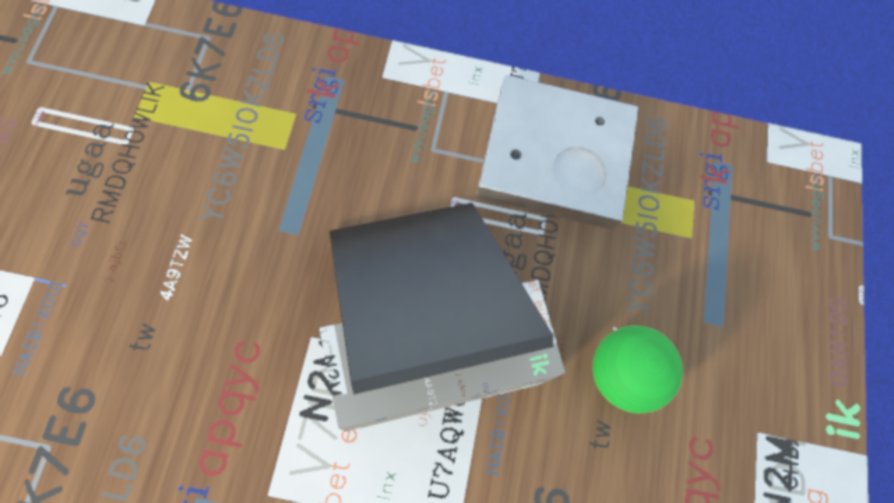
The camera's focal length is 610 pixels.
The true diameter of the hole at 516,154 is 0.7 cm.
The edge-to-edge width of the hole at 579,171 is 3.1 cm.
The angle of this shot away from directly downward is 18°.
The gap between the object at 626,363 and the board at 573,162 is 6.0 cm.
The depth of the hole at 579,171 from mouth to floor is 0.4 cm.
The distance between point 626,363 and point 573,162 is 12.0 cm.
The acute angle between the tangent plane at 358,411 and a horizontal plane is 0°.
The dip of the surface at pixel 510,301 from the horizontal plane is 41°.
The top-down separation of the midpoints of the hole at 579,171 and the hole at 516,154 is 3.7 cm.
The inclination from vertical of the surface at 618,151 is 90°.
